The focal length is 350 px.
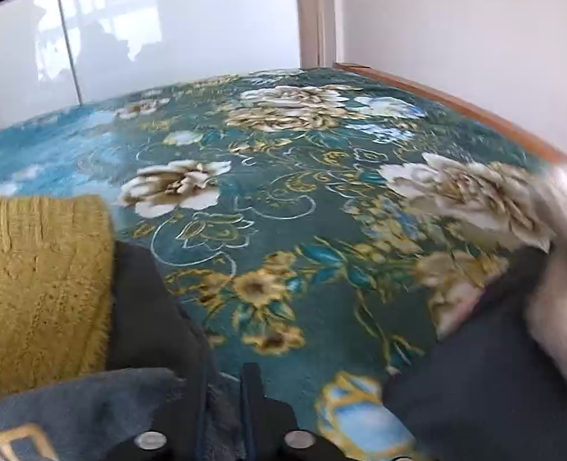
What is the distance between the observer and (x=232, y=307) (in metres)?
0.262

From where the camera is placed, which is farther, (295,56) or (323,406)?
(295,56)

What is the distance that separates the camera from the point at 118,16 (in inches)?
43.72

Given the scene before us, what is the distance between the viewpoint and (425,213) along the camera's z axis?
37.9cm

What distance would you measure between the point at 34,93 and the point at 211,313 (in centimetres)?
141.6

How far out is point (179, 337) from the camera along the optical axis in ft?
0.583

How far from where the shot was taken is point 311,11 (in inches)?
107.59

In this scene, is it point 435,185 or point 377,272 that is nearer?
point 377,272

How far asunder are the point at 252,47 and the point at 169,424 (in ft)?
5.257

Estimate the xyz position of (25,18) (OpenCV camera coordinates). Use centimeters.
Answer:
(-95.0, -92.5, 92.1)

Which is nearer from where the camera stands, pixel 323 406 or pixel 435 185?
pixel 323 406

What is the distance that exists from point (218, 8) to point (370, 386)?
5.029 ft

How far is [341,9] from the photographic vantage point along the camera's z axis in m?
2.598

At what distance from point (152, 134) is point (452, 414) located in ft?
2.159

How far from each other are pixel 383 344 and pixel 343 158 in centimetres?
32.4

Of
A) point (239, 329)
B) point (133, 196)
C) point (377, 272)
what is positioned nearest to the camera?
point (239, 329)

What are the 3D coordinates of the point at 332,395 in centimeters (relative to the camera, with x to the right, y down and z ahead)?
(3.4, 10.1, 20.0)

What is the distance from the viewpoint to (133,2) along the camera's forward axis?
110.8 cm

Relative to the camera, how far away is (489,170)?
0.502 meters

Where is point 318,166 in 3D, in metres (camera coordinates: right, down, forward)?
(0.050, -0.088, 0.474)

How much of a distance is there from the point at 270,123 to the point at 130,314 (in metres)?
0.530

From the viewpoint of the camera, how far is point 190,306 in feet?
0.864

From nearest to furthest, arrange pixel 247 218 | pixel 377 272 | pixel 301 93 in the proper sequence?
pixel 377 272, pixel 247 218, pixel 301 93
